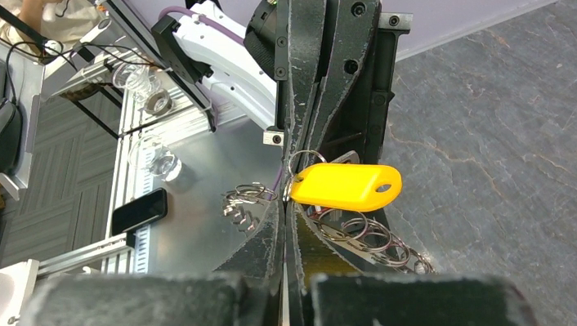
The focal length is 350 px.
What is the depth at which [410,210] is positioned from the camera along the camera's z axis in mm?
598

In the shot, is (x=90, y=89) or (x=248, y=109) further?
(x=90, y=89)

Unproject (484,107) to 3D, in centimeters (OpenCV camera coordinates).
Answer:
(35.9, -10.2, 64.2)

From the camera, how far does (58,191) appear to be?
7.449 feet

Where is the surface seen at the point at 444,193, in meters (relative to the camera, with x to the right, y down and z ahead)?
(0.264, 0.051, 0.592)

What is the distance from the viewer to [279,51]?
0.218 meters

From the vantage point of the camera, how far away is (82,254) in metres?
0.785

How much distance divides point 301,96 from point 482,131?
21.89 inches

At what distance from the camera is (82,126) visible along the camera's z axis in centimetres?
253.8

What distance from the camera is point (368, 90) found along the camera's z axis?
0.206 m

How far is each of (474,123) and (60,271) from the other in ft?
3.061

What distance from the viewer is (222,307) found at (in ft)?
0.107

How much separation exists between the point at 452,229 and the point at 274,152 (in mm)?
377

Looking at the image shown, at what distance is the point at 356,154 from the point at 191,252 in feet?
1.905

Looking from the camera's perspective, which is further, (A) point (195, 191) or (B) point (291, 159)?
(A) point (195, 191)

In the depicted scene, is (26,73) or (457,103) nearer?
(26,73)

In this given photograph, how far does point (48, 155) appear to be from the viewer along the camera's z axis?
2509mm

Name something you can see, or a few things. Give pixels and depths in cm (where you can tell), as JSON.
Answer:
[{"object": "keyring", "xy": [373, 232]}, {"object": "yellow key", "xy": [345, 187], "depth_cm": 13.0}]
